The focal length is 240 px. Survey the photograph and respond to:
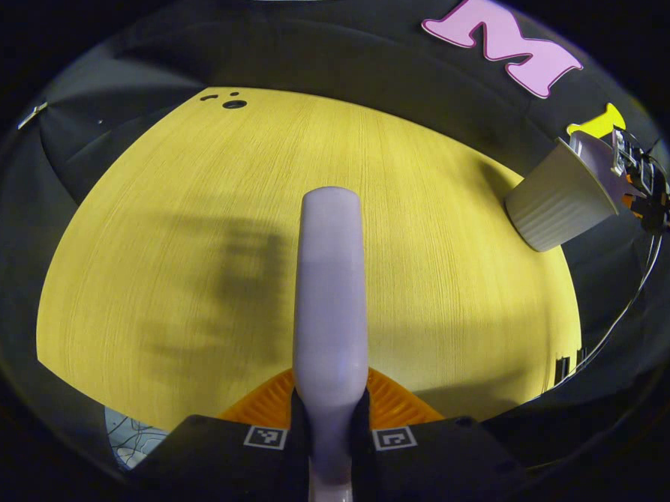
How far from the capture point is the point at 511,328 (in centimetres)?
26.9

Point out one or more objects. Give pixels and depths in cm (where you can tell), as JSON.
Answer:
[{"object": "white plastic garbage bin", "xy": [554, 204]}, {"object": "pale lilac plastic broom handle", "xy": [330, 286], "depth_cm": 11.2}, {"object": "yellow wooden desktop", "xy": [163, 211], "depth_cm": 22.4}]

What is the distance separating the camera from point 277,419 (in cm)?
7.4

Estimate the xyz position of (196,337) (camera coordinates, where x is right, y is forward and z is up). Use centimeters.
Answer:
(-12.5, 17.7, -8.8)

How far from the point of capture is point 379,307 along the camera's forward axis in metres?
0.237

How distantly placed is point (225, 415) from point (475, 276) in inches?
13.01

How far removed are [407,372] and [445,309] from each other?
9.5 centimetres

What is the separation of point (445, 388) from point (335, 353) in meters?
0.207

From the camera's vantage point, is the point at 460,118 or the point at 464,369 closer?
the point at 464,369

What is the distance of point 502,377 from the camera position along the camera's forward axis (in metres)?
0.228

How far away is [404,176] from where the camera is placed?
348 millimetres

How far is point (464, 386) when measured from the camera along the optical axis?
0.697 ft

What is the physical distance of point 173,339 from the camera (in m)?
0.170

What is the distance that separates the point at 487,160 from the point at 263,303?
0.642 m

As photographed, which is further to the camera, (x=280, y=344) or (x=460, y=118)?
(x=460, y=118)

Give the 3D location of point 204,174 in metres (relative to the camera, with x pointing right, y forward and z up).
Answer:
(-0.165, 0.260, 0.112)

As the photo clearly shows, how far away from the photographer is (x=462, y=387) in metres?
0.211

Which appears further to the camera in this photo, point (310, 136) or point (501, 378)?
point (310, 136)
